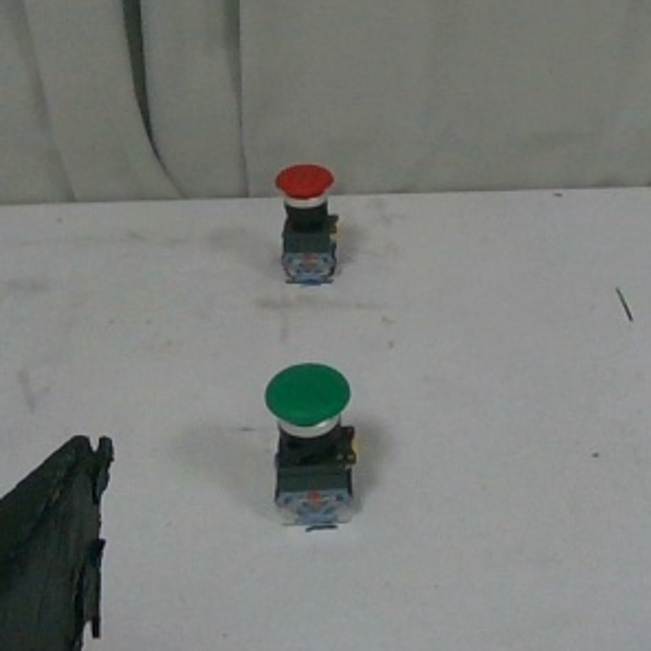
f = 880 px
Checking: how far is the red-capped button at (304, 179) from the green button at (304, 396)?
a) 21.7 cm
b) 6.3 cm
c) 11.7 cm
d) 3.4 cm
a
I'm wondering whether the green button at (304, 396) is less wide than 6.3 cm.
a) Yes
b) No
a
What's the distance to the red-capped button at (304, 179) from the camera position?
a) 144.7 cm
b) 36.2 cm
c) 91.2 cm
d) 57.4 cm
d
